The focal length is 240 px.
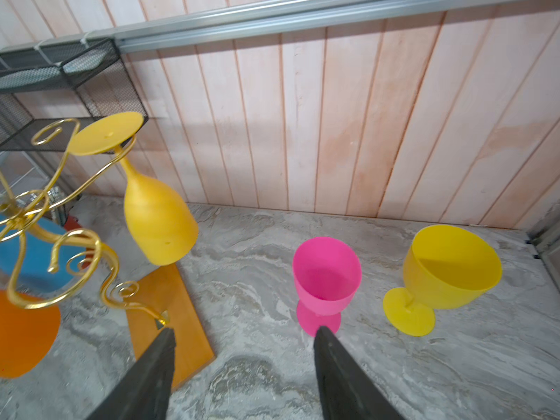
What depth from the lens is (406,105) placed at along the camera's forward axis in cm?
40.9

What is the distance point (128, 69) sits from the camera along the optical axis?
1.344 feet

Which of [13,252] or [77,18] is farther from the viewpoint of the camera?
[77,18]

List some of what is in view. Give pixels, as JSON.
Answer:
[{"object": "pink glass", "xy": [325, 277]}, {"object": "standing yellow glass", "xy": [452, 269]}]

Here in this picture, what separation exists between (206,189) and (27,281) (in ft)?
1.307

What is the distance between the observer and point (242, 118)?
1.497ft

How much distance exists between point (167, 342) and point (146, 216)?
0.219 metres

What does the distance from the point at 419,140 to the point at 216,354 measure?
1.617ft

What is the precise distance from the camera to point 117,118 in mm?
228

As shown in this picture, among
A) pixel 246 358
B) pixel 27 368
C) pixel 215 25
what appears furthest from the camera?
pixel 246 358

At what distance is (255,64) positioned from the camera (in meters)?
0.386

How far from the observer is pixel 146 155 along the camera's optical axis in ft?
1.820

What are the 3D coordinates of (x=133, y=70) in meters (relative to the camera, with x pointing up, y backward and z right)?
(0.254, -0.410, -0.284)

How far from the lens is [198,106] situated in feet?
1.473

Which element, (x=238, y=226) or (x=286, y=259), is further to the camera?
(x=238, y=226)

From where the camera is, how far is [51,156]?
0.585m

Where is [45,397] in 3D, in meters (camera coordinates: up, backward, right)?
(-0.308, -0.353, -0.409)

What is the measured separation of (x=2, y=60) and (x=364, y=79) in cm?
66.0
